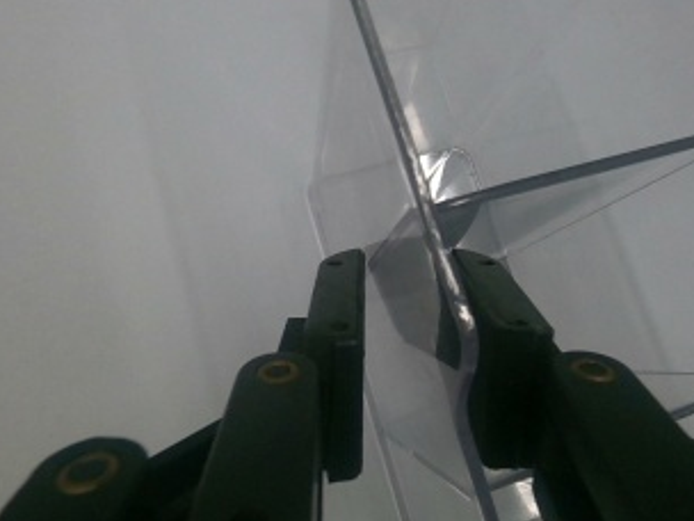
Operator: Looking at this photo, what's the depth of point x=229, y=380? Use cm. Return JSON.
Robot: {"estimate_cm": 15.0}
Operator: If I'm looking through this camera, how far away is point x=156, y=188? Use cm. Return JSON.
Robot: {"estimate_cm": 15.9}
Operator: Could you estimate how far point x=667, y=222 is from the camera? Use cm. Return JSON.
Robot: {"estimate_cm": 18.5}
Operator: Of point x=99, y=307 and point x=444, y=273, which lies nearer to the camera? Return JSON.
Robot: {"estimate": "point x=444, y=273"}
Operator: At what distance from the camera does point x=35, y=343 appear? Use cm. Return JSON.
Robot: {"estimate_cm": 14.4}
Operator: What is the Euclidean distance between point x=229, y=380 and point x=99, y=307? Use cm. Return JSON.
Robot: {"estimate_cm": 4.5}
